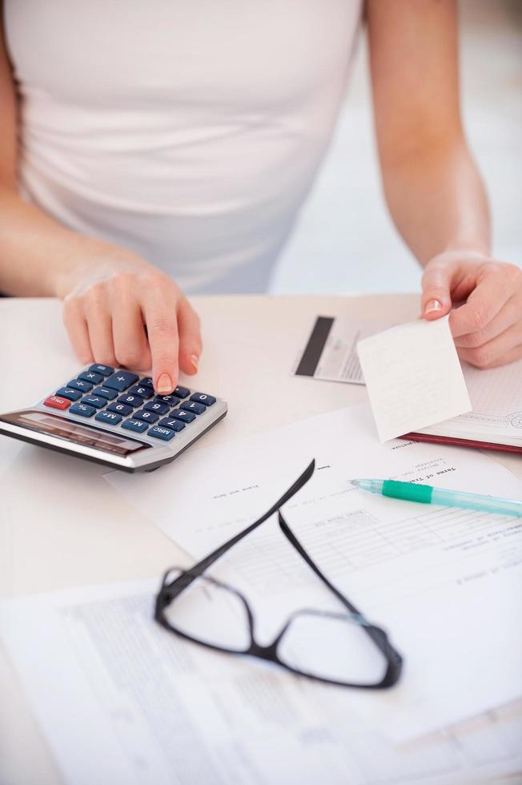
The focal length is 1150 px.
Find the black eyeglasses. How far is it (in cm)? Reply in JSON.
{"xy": [301, 631], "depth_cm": 61.4}
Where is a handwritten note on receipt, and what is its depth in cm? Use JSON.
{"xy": [412, 377], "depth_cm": 76.6}
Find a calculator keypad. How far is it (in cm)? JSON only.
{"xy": [130, 402], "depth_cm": 76.4}
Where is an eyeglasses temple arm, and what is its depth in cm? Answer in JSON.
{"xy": [254, 525], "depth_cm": 67.2}
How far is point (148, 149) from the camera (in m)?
1.082
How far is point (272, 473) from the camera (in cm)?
73.2
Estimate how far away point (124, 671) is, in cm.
59.4
